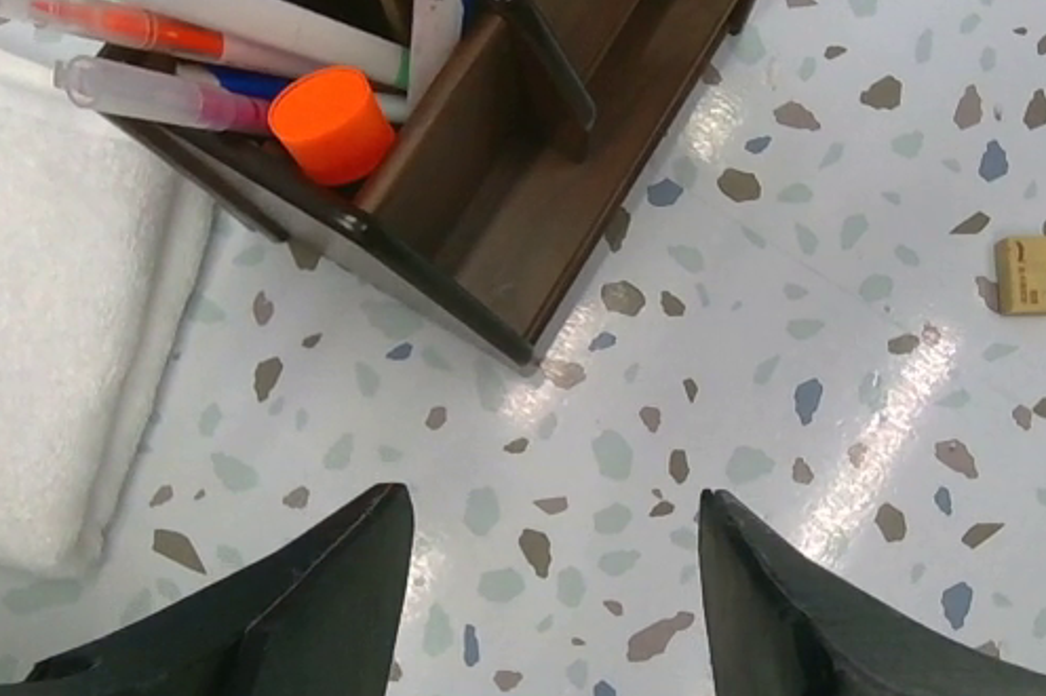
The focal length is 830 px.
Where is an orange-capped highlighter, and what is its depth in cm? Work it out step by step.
Position in the image: (327, 119)
Opposite edges: (300, 80), (368, 171)
Span in the image = √((368 − 300)² + (171 − 80)²) = 114 px
Physical span ≈ 3.0 cm
Distance = focal length × physical span / span in the image = 830 × 3.0 / 114 = 21.8 cm
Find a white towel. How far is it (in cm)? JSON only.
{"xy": [57, 239], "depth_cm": 31.4}
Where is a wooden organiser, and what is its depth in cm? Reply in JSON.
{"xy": [502, 182], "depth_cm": 30.5}
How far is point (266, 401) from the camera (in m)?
0.343
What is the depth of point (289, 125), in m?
0.199
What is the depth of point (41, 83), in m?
0.327
